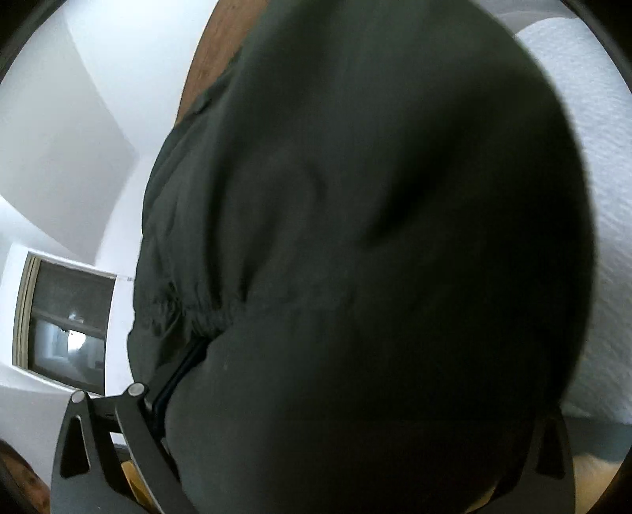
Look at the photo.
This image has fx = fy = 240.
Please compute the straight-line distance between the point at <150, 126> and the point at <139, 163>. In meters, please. 0.43
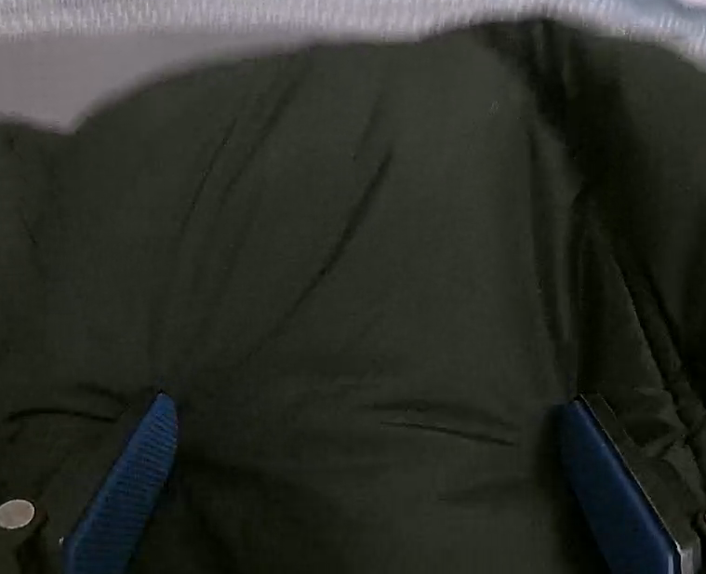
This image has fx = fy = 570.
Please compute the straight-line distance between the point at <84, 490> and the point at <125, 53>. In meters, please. 0.24
